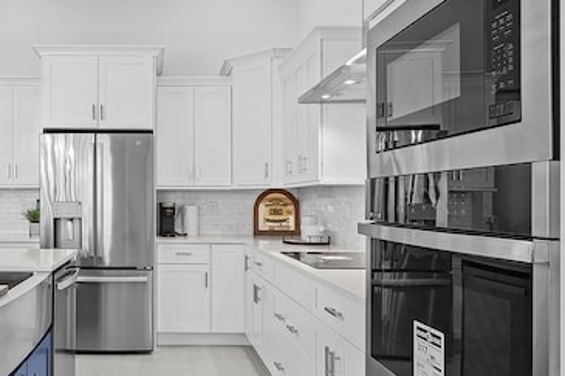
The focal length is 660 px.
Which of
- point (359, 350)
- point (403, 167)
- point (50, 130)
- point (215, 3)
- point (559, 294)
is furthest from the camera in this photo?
point (215, 3)

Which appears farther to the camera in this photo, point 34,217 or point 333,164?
point 34,217

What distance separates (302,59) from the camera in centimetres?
444

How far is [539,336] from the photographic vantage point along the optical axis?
1013 millimetres

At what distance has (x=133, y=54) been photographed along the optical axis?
205 inches

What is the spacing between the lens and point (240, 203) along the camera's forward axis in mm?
5983

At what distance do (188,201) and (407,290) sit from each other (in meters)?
4.60

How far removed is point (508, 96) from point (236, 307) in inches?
177

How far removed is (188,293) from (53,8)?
2.87 m

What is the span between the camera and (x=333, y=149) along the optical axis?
431cm

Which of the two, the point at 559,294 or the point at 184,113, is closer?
the point at 559,294

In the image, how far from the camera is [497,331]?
112 cm

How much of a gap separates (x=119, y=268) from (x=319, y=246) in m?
1.57

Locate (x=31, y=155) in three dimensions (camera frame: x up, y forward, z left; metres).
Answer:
(0.29, 5.53, 2.19)

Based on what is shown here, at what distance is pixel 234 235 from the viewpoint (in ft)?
19.3

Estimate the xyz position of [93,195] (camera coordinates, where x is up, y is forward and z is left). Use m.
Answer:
(-0.06, 5.00, 1.47)

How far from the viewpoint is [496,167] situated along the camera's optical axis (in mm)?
1100

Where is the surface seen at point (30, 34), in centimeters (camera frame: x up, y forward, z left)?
(140, 578, 229)

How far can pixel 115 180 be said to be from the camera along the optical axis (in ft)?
16.4

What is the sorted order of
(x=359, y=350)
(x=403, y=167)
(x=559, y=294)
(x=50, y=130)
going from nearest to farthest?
(x=559, y=294) < (x=403, y=167) < (x=359, y=350) < (x=50, y=130)

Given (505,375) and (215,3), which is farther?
(215,3)

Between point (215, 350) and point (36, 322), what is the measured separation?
8.76 feet

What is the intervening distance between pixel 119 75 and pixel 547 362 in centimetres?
466
